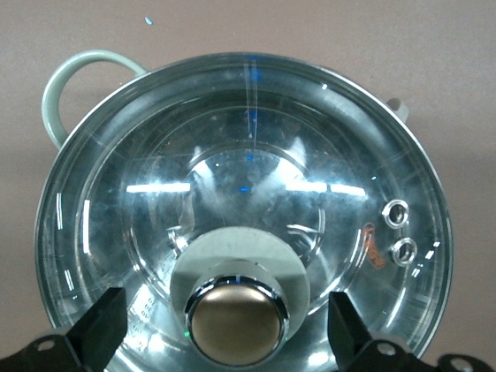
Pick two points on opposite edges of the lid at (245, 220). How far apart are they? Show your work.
True span ≈ 22.3 cm
Opposite edges: (38, 220), (448, 220)
Apparent span = 448 - 38 = 410 px
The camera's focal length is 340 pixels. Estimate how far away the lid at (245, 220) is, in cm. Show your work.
Distance from the camera = focal length * true span / apparent span = 340 * 22.3 / 410 = 18.5 cm
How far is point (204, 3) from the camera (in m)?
0.296
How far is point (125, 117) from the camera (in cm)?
18.0
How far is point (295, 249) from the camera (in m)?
0.188
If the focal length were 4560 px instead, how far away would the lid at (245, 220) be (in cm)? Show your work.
Distance from the camera = focal length * true span / apparent span = 4560 * 22.3 / 410 = 248.0 cm
